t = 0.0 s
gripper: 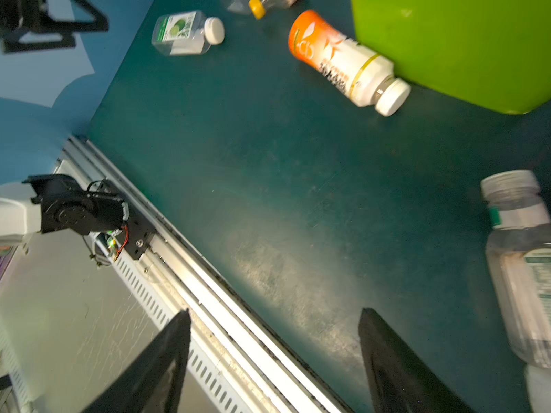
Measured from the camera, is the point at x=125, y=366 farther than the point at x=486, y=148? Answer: yep
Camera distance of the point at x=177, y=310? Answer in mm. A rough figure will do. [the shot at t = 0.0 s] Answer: 408 millimeters
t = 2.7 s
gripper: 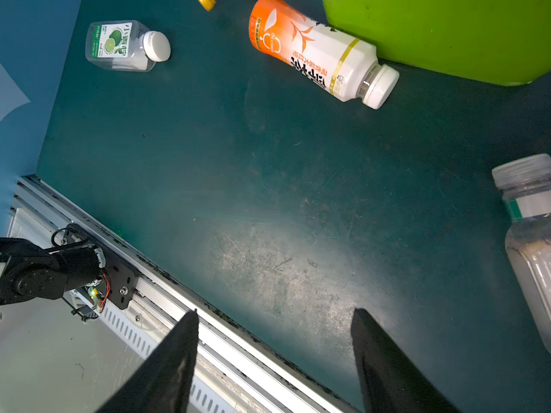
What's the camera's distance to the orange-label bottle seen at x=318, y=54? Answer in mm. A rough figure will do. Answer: 245 millimeters
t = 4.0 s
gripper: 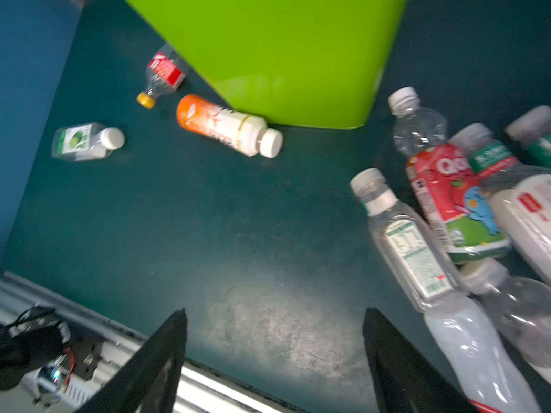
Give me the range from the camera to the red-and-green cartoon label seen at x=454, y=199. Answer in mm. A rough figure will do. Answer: 258 millimeters
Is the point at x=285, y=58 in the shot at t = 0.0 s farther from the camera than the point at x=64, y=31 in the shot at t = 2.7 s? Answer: nope
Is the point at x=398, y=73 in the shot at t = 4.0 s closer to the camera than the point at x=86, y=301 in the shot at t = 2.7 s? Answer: yep
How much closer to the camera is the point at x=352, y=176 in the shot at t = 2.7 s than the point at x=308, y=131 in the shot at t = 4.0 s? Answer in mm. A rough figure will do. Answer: 86 millimeters
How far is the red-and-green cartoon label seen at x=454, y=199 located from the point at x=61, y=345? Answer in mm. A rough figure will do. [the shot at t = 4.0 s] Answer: 655 millimeters
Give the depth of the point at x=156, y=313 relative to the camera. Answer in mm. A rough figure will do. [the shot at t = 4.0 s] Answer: 411 millimeters
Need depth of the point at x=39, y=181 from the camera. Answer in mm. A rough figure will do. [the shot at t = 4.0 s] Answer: 551 millimeters
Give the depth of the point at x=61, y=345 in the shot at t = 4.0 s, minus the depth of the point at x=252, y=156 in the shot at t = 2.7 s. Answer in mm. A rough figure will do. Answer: 97 millimeters
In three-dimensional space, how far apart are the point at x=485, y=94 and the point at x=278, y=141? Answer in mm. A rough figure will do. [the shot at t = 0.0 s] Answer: 261 millimeters
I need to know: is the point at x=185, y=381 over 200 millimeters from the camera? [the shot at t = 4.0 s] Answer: yep
